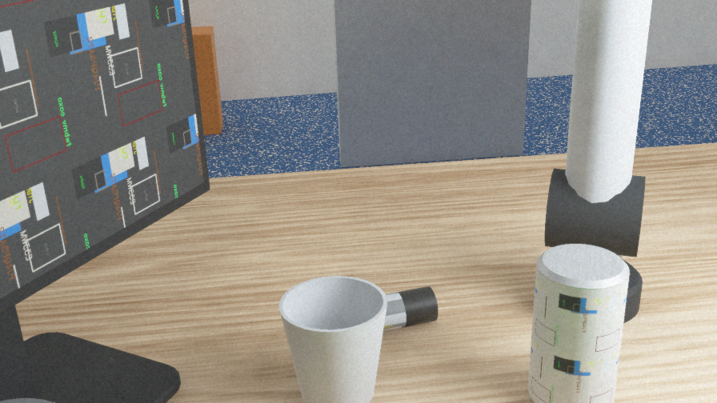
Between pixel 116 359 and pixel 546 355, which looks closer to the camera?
pixel 546 355

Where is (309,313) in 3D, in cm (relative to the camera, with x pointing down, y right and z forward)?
(9.1, -4.0, 63.8)

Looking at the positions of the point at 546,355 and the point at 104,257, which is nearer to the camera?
the point at 546,355

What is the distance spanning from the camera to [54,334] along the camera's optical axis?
2.332 feet

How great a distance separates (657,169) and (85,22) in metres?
0.781

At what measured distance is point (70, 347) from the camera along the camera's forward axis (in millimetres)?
691

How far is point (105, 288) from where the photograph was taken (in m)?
0.808

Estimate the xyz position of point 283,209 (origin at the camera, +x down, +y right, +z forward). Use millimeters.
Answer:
(10, -94, 981)

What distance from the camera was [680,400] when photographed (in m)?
0.613

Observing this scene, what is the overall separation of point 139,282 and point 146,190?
16.5 centimetres

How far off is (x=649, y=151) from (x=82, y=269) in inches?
31.05

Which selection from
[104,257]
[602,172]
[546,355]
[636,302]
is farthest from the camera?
[104,257]

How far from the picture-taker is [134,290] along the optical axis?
2.629ft

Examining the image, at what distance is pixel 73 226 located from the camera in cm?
61.7

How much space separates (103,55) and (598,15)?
39.3 centimetres

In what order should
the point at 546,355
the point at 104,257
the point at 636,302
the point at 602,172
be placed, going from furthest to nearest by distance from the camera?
the point at 104,257 > the point at 636,302 > the point at 602,172 > the point at 546,355

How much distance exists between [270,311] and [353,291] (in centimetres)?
14.6

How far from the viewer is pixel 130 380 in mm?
643

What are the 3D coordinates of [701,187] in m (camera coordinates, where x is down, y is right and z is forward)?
(-0.018, 0.441, 1.002)

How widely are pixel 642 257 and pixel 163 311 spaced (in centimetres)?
50.1

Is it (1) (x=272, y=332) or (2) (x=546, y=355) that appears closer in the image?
(2) (x=546, y=355)

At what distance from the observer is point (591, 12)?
61.8 cm

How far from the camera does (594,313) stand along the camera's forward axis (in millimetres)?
552
